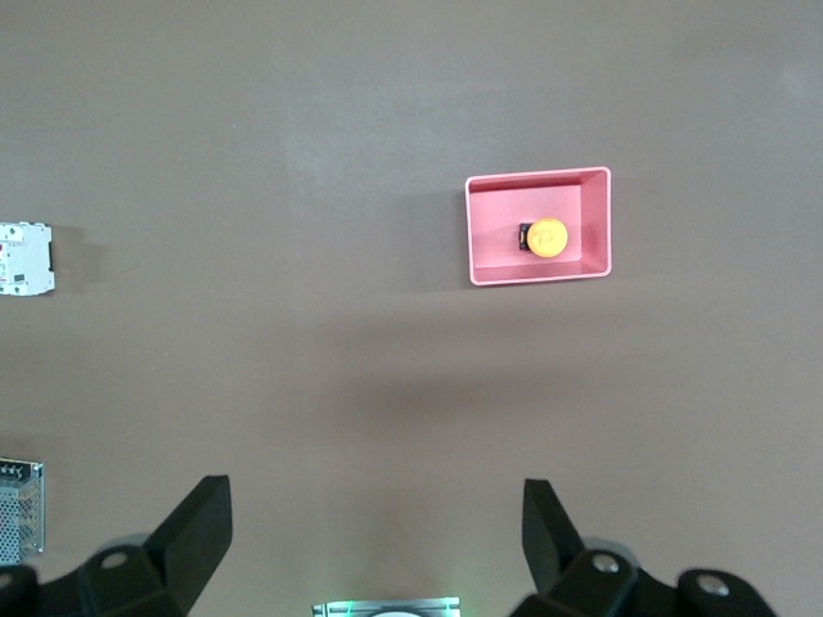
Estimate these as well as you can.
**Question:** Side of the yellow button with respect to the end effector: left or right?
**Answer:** right

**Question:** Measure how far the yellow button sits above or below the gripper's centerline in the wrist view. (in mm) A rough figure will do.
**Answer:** up by 92 mm

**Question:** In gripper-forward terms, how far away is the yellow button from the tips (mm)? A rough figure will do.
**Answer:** about 337 mm

